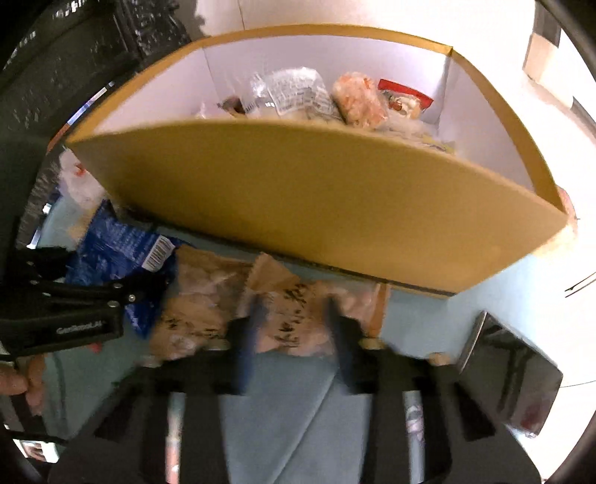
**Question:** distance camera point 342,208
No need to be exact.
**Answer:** The depth is 9 centimetres.

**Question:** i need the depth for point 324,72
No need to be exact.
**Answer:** Roughly 22 centimetres.

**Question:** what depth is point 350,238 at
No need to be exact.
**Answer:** Approximately 11 centimetres.

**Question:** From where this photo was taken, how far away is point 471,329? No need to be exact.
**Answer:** It's 13 centimetres away.

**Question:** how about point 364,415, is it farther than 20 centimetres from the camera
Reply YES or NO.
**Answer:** NO

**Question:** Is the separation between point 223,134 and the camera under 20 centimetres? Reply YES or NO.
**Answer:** YES

